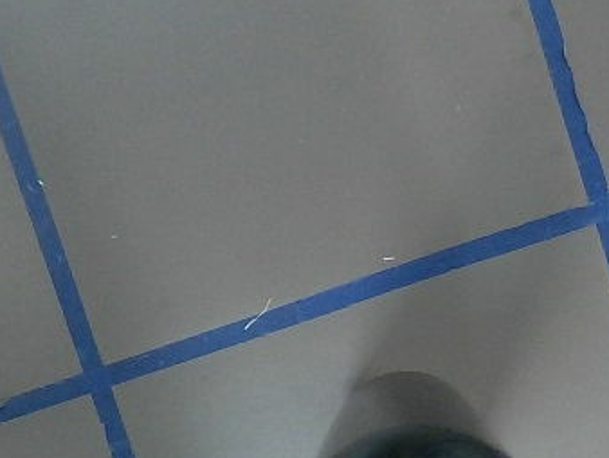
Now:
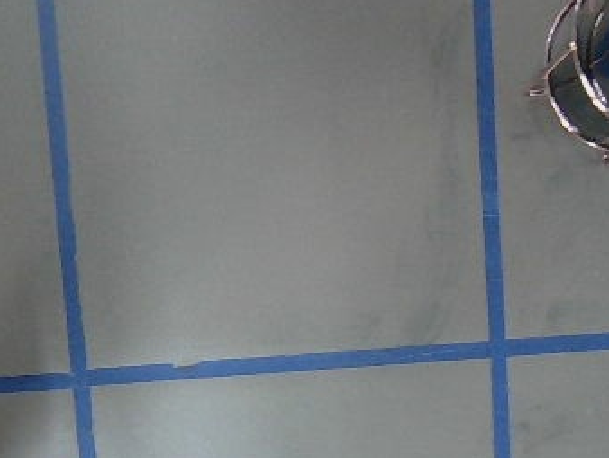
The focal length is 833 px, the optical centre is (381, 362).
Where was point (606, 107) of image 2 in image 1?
out of view
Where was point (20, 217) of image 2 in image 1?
[488, 19]
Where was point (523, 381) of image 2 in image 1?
out of view
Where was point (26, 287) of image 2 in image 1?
[512, 108]
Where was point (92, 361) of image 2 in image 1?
out of view
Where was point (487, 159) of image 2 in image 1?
out of view
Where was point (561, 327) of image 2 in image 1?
out of view
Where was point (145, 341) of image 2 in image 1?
out of view
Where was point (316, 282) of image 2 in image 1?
out of view
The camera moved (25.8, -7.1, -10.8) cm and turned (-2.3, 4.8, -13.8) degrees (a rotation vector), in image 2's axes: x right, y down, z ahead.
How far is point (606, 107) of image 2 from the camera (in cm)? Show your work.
Match in image 1: out of view, so can't triangulate
Estimated depth ≈ 37.4 cm
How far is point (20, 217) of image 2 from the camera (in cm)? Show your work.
Match in image 1: (488, 19)
Lens distortion: small
With the camera's turn undone = (488, 19) rotated by (2.3, -4.8, 13.8) degrees = (502, 11)
Shift in x = 502 - 20 = 482 px
Pixels from centre = 502 - 381 = 121 px
Depth = (focal length * move right - pixels from centre * move ahead) / shift = (833 * 25.8 - 121 * (-10.8)) / 482 = (21491.4 - (-1306.8)) / 482 = 22798.2 / 482 = 47.3 cm
